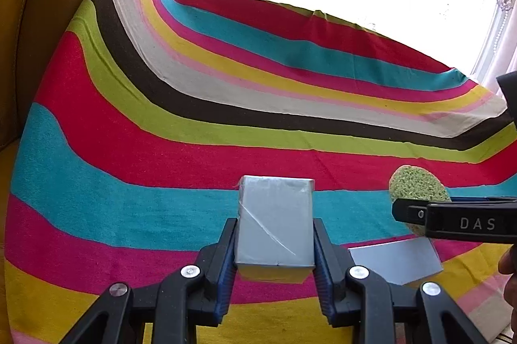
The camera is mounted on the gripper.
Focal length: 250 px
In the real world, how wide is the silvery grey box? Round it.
3cm
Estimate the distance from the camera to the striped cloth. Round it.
28cm
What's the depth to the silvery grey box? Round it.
10cm
